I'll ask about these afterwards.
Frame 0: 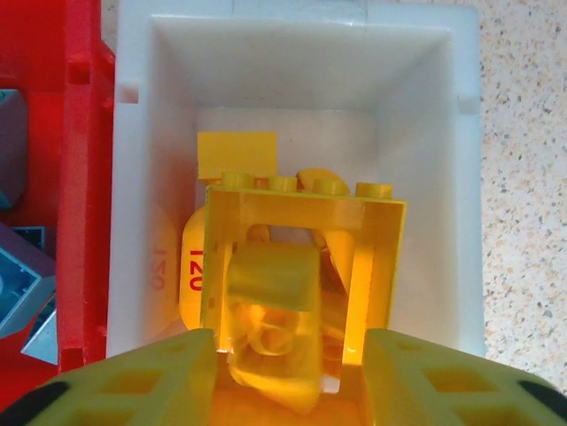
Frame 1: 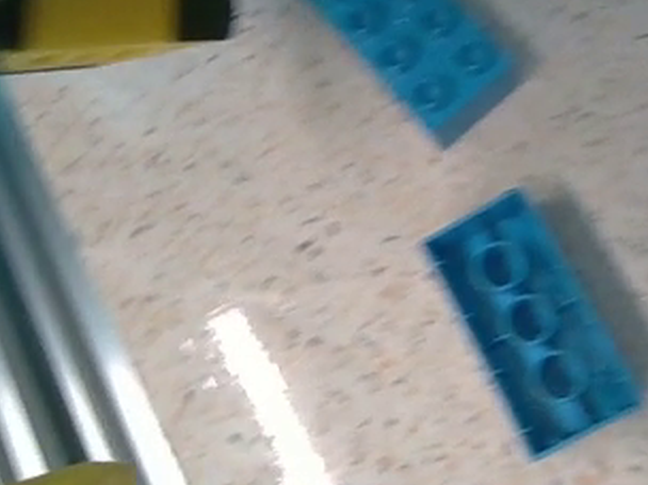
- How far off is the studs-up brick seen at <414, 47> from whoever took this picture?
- Around 23.9 centimeters
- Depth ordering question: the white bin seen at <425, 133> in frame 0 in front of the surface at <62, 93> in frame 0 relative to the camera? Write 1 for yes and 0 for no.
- 1
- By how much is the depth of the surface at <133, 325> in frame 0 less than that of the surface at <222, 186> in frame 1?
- 16.8 centimeters
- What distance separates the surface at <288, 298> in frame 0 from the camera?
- Around 12.3 centimeters
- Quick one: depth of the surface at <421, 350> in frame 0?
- Around 7.6 centimeters
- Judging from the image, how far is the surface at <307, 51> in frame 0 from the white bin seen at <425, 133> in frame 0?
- Around 5.5 centimeters
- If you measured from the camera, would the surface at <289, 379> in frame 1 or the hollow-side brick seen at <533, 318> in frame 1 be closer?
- The hollow-side brick seen at <533, 318> in frame 1
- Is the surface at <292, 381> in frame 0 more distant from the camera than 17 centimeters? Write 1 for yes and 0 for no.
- 0
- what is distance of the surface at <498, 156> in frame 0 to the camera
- Around 19.8 centimeters
